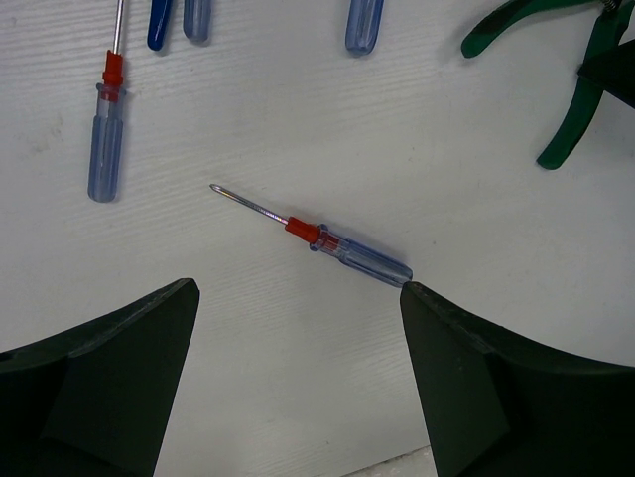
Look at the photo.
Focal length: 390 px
[request] What's the depth of point (79, 198) in this frame? Give it in mm.
[reply] About 241 millimeters
[request] Distance of point (261, 143) relative to the small screwdriver @ (342, 253)? Give it in mm.
[reply] About 92 millimeters
[request] Find out if the small screwdriver @ (342, 253) is farther than 500 millimeters from the camera
[reply] No
[request] What is the depth value of point (198, 458)? Give it in mm.
[reply] About 308 millimeters
[request] Which would the camera see as farther away: point (379, 349) or point (417, 132)?
[reply] Point (379, 349)
